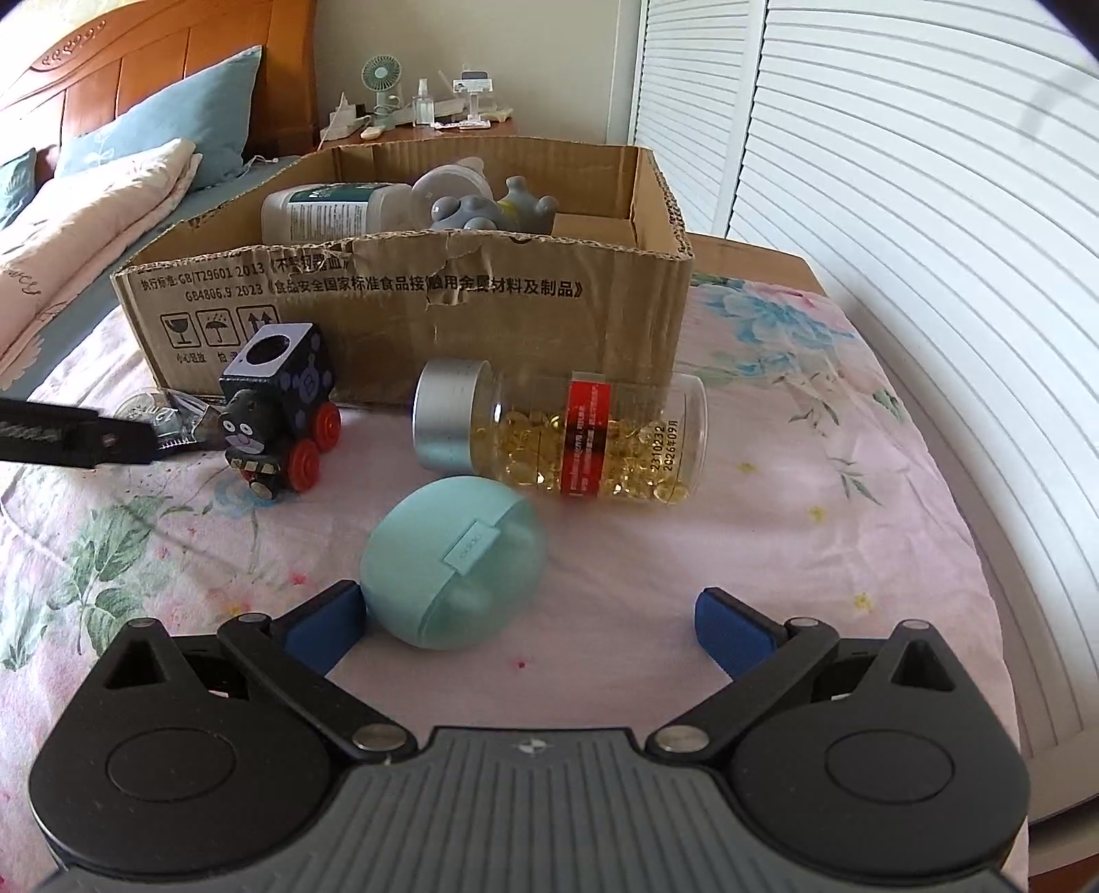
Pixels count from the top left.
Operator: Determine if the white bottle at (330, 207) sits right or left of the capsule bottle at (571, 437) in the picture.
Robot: left
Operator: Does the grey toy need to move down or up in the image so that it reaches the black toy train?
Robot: down
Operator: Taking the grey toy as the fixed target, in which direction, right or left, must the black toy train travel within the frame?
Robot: right
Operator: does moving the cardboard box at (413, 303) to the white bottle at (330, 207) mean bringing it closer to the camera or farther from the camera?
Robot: farther
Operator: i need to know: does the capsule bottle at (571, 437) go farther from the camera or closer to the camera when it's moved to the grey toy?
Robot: farther
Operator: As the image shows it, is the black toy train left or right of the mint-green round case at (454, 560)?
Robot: left
